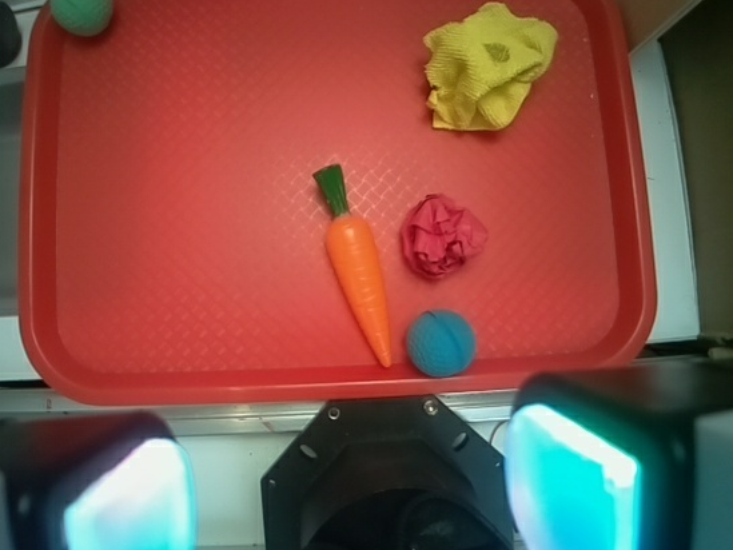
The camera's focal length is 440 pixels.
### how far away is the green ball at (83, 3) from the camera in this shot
about 0.261 m

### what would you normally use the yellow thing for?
wiping and cleaning

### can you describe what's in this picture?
a red tray seen from above holds a toy-like carrot, a yellow cloth, a crumpled pinkish-red ball, a blue ball and a green ball, with parts of a gripper along the bottom.

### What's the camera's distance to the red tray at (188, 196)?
about 0.281 m

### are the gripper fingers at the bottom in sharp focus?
no, they're blurry

